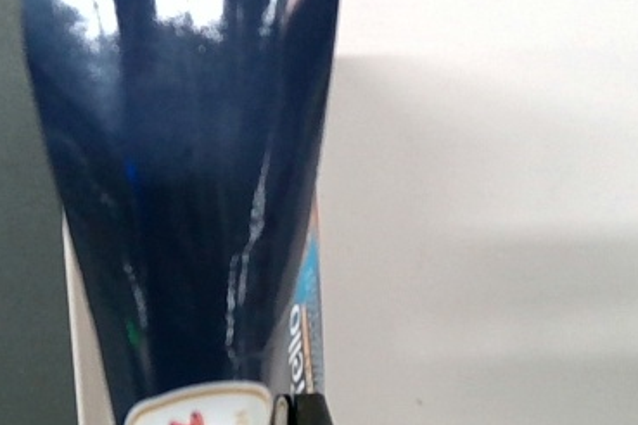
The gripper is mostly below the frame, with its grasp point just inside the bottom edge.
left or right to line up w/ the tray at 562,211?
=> right
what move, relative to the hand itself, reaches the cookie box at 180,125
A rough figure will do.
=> left: 0 cm, then up: 7 cm, then back: 5 cm
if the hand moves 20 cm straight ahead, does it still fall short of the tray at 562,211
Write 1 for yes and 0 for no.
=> 0
